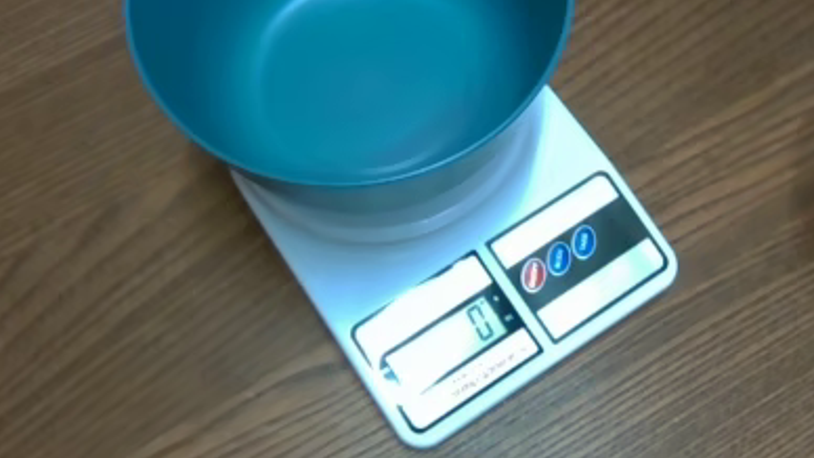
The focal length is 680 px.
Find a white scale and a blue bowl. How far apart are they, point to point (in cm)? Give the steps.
White scale: at (468, 288), depth ≈ 30.7 cm
Blue bowl: at (343, 64), depth ≈ 31.2 cm
Difference in the image plane ≈ 11.8 cm
Depth difference = 31.2 − 30.7 = 0.5 cm
Total distance = √(difference in the image plane² + depth difference²) = √(11.8² + 0.5²) = 11.8 cm
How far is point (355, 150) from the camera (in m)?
0.305
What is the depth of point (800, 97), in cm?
35.8
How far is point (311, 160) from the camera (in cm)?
30.3
